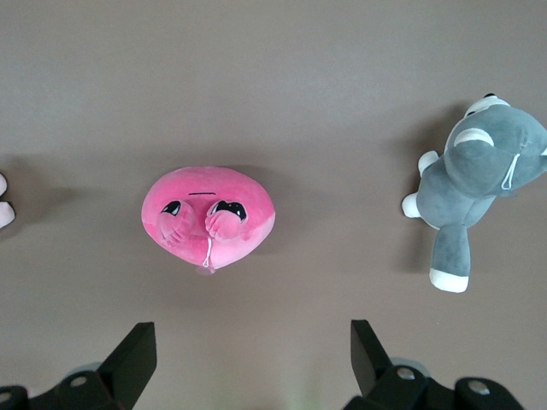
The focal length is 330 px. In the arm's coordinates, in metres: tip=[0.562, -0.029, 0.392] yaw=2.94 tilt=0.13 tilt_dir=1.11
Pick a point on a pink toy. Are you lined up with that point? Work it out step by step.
Pink toy: at (208, 213)
Where the gripper would land: (274, 184)
Error right in the picture ≈ -0.075 m
Error up in the picture ≈ -0.006 m
Picture right, in the arm's axes = (cos(yaw), sin(yaw)) = (cos(2.94), sin(2.94)) = (-0.980, 0.200)
Picture up, in the arm's axes = (-sin(yaw), cos(yaw)) = (-0.200, -0.980)
Move = error right × picture right + error up × picture up = -0.075 × (-0.980, 0.200) + (-0.006) × (-0.200, -0.980) = (0.075, -0.009) m
Goal = tip + move = (0.562, -0.029) + (0.075, -0.009) = (0.637, -0.038) m
Distance to move = √(0.075² + (-0.009)²) = 0.076 m
Lined up (within 0.02 m)? 0.076 ≥ 0.02, so no
